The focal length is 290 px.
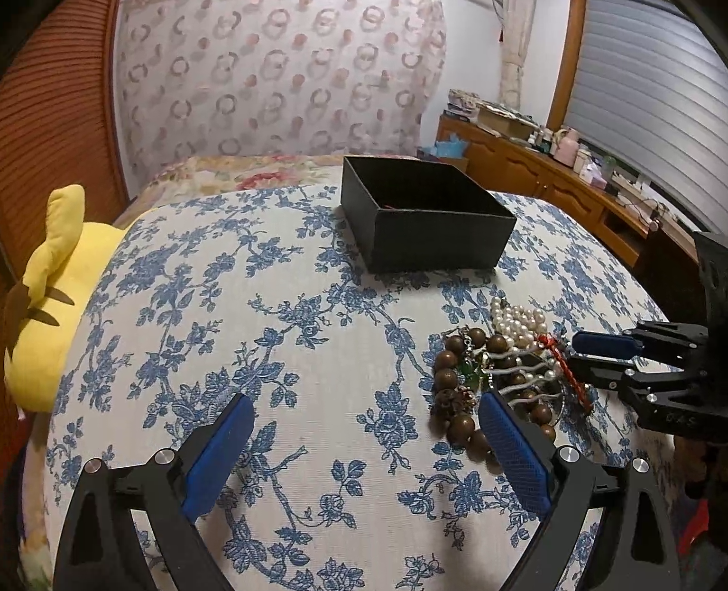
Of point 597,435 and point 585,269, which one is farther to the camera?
point 585,269

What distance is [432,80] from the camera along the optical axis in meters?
1.742

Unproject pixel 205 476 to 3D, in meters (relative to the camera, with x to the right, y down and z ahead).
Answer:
(-0.046, 0.051, 0.063)

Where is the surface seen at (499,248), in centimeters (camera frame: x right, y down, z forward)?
(12.2, -4.4, 24.2)

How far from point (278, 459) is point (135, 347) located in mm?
128

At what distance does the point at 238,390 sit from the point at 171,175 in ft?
4.159

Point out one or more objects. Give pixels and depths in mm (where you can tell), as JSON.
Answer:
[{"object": "pearl strand", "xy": [514, 318]}, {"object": "wooden sideboard", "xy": [533, 176], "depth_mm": 1338}, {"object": "yellow plush toy", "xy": [50, 294]}, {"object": "black box", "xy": [428, 228], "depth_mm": 209}]

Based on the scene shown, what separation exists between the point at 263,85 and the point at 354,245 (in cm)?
196.2

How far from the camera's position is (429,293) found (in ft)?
0.732

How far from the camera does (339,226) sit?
0.918 feet

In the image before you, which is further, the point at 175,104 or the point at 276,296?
the point at 175,104

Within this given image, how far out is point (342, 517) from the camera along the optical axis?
104 mm

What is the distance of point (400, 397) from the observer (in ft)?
0.509

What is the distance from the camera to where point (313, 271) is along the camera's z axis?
22.6 centimetres

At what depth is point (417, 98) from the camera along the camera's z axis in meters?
1.820

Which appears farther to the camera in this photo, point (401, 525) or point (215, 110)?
point (215, 110)

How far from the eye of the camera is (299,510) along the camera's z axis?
0.104 metres

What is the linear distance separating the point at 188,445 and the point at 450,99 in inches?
101.67
